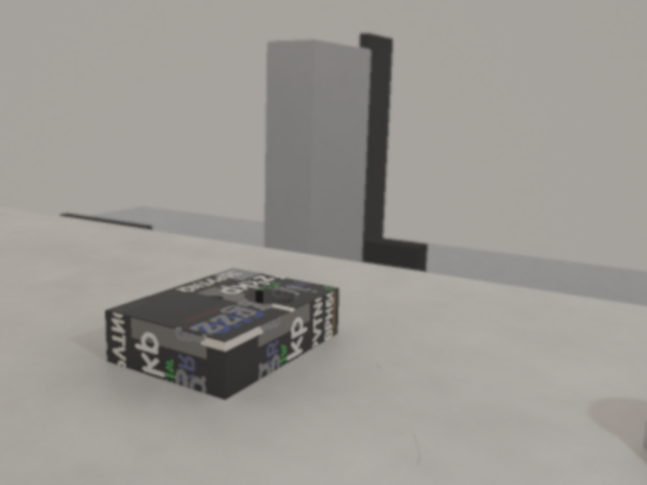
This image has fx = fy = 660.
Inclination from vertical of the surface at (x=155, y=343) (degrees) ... 0
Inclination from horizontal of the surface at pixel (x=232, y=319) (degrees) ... 0
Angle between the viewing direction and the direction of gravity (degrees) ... 78
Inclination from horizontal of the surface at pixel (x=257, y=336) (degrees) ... 89
